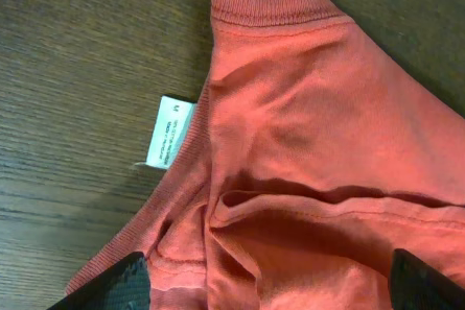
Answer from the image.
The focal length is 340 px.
Relative to the hand, does the T-shirt @ (331, 170) fall on the left or right? Answer in JSON. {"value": "right"}
How far back from the lens is the T-shirt @ (331, 170)? Give it in mm. Answer in JSON. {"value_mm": 166}
